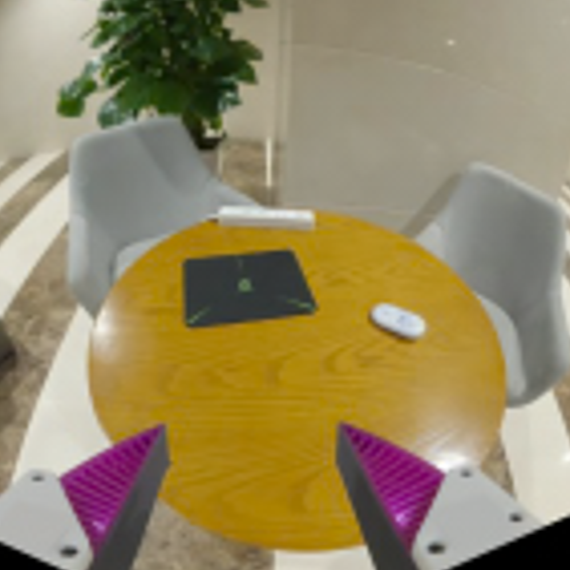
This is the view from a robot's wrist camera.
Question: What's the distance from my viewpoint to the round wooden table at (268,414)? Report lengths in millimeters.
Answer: 497

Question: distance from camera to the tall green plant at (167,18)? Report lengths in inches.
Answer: 48.7

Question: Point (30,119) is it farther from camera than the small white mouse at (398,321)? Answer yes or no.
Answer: yes

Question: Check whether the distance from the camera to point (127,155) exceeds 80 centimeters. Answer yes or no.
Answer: yes

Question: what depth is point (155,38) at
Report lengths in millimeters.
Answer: 1234

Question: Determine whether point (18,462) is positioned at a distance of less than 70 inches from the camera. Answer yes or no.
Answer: yes

